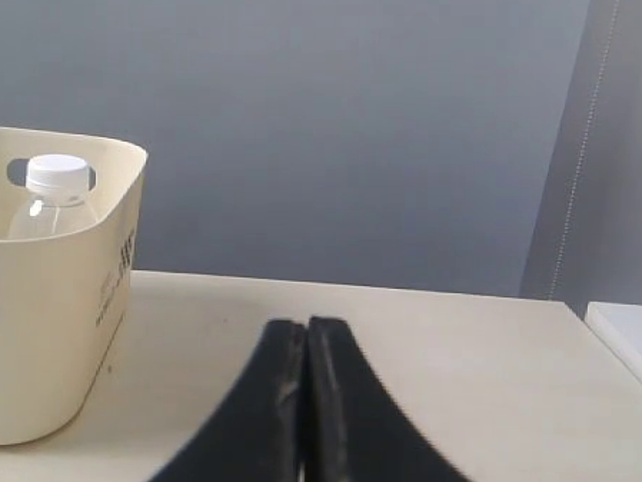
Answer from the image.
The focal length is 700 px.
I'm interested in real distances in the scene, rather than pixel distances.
distance from the spot at (621,208) to the spot at (316,466):
115.4 cm
the spot at (484,405)/the spot at (316,466) closer to camera:
The spot at (316,466)
the spot at (578,382) camera depth:
61.2 cm
nearest to cam (the spot at (569,282)|the spot at (3,172)):
The spot at (3,172)
